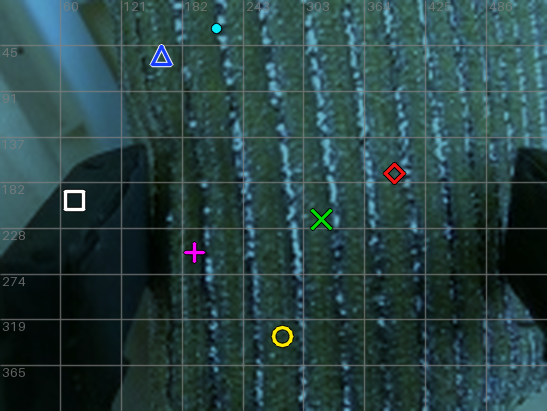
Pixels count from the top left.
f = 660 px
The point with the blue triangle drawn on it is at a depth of 83mm.
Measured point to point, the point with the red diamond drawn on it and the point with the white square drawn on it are 41mm apart.
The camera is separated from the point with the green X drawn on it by 87mm.
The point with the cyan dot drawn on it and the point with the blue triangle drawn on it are 8mm apart.
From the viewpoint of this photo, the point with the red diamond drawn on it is 88mm away.
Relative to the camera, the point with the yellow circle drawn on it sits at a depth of 88mm.
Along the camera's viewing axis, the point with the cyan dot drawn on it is 83mm out.
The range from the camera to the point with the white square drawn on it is 78mm.
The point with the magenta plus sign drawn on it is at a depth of 87mm.
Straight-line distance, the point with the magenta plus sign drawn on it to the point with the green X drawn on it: 17mm.
